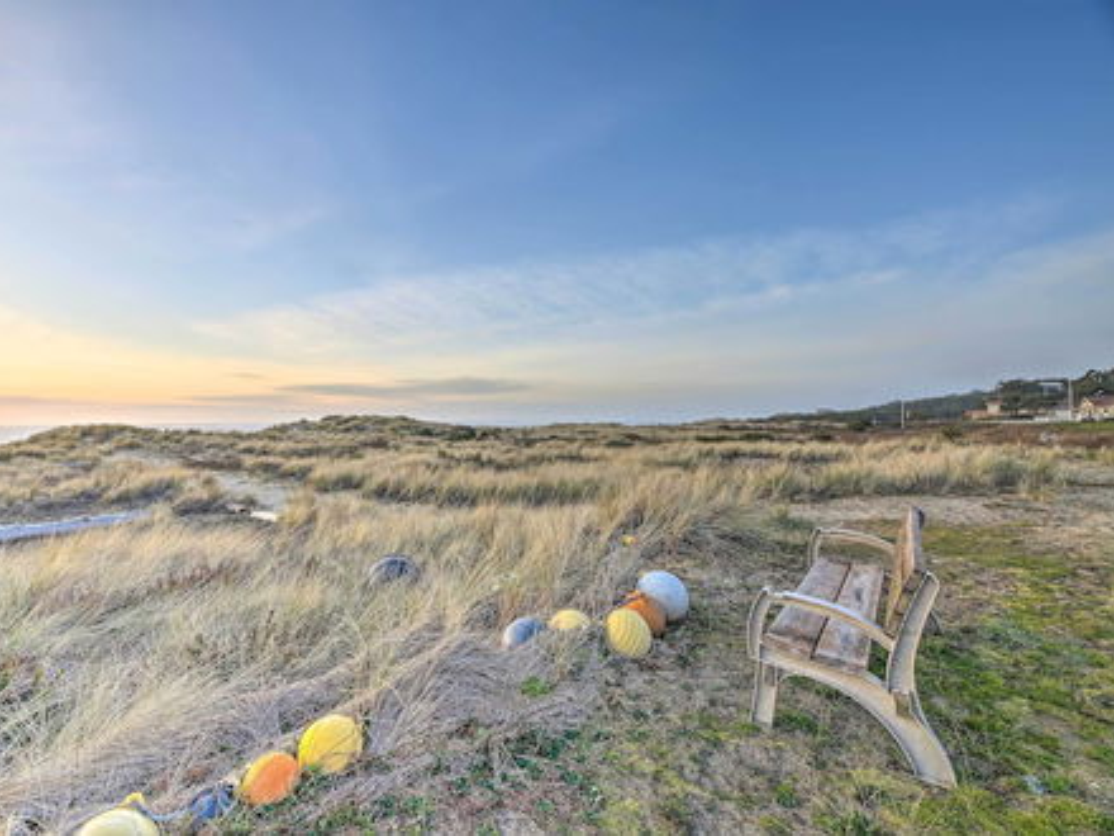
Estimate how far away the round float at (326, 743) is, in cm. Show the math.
Edges: (296, 743), (364, 743)
Real size ≈ 29.0 cm
Size in the image = 364 - 296 = 68 px
Focal length ≈ 540 px
Distance = focal length × real size / size in the image = 540 × 29.0 / 68 = 230.3 cm
